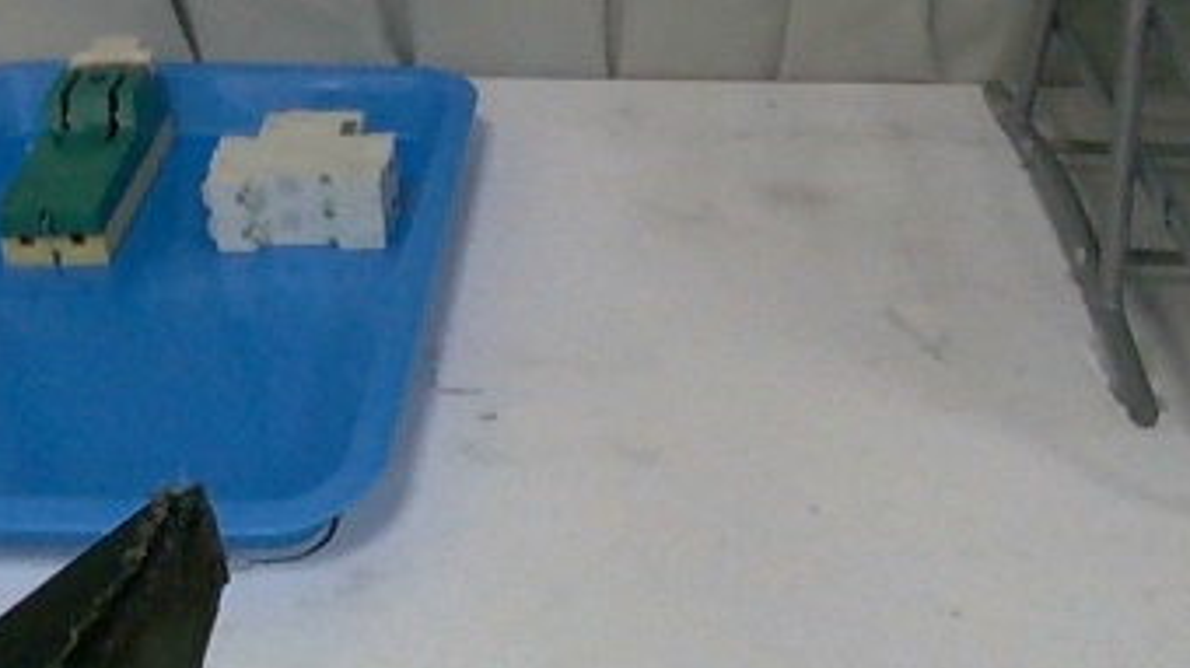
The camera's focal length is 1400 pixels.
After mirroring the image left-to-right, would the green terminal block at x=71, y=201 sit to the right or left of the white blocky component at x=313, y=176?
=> Right
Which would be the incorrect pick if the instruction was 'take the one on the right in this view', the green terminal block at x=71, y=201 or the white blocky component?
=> The green terminal block
